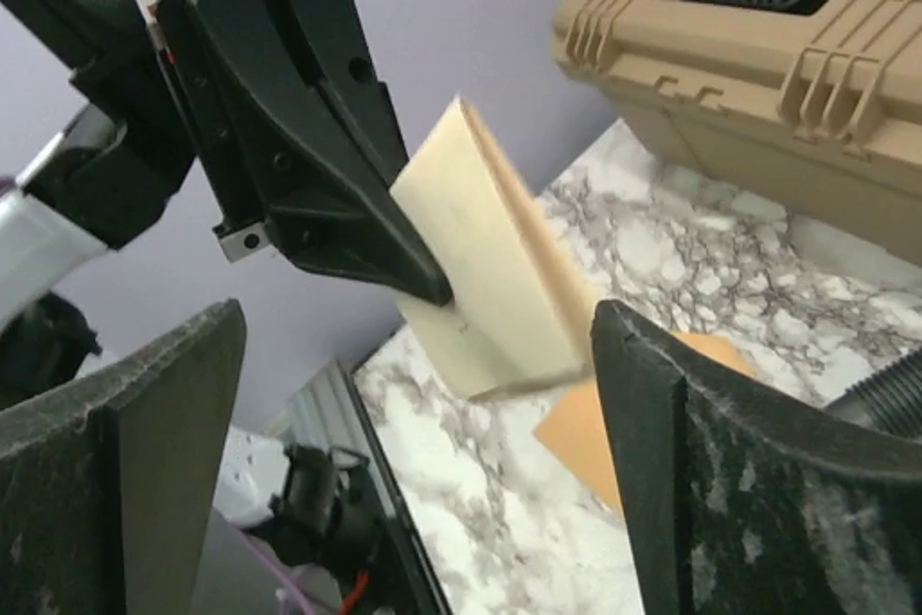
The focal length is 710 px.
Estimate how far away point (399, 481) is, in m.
0.733
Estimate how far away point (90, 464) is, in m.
0.085
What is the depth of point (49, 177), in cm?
34.8
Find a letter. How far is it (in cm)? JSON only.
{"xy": [496, 256], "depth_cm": 17.2}
